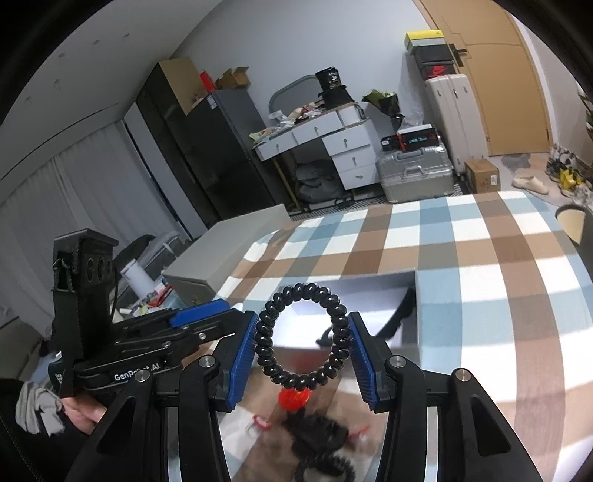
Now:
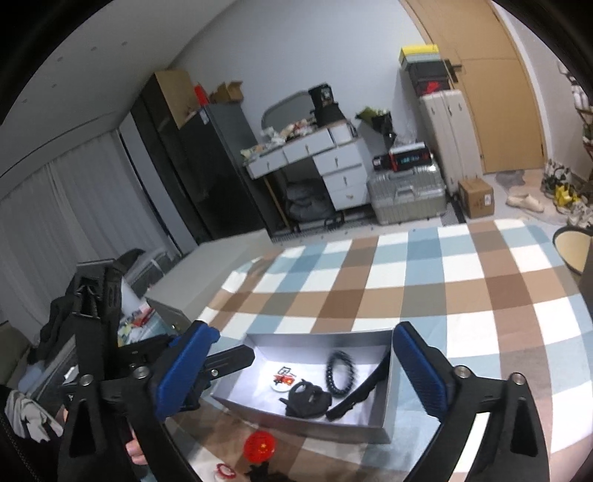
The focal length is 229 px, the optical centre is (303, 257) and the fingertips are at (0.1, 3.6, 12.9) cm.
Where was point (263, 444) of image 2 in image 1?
[298, 391]
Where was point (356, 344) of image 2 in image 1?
[381, 288]
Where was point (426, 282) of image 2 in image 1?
[438, 241]
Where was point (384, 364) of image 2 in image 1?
[408, 305]
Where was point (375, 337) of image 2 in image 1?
[399, 280]
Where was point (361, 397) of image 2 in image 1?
[389, 334]
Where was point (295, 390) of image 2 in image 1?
[326, 335]
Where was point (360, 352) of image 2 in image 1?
[385, 295]
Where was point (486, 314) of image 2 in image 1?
[493, 267]
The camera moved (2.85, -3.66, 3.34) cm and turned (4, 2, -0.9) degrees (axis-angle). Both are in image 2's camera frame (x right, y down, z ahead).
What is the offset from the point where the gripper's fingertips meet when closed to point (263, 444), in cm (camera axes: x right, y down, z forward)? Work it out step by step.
Match in image 1: (298, 391)
Lens distortion: too large to triangulate
Depth by eye ≈ 18.4 cm
Right of the camera ≈ -4.3 cm
Down from the camera ≈ 20.3 cm
Offset = (right, down, depth) - fingertips = (-4.3, 20.3, 18.4) - (0.1, 3.6, 12.9) = (-4.4, 16.7, 5.5) cm
Between the fingers? no
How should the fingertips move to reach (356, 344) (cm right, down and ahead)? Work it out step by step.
Match in image 1: (381, 288)
Lens distortion: too large to triangulate
Depth by eye ≈ 22.1 cm
Right of the camera ≈ 5.5 cm
Down from the camera ≈ 9.0 cm
Offset = (right, down, depth) - fingertips = (5.5, 9.0, 22.1) - (0.1, 3.6, 12.9) = (5.4, 5.4, 9.2) cm
Between the fingers? no
